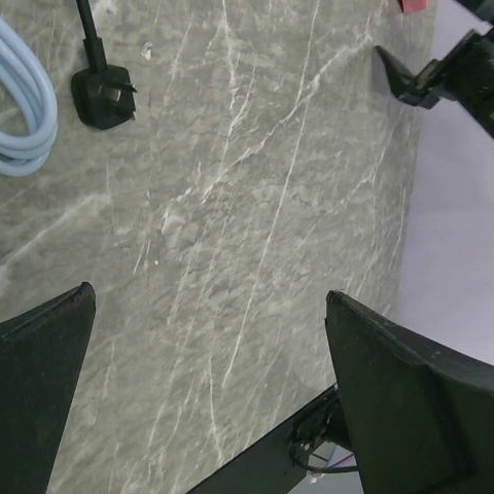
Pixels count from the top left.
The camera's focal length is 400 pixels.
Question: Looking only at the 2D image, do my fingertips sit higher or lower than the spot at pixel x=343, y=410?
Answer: higher

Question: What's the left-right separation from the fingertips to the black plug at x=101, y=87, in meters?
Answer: left by 0.072

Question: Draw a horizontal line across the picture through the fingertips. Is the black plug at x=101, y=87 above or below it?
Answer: above

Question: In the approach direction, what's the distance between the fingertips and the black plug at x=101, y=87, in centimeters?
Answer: 15.2

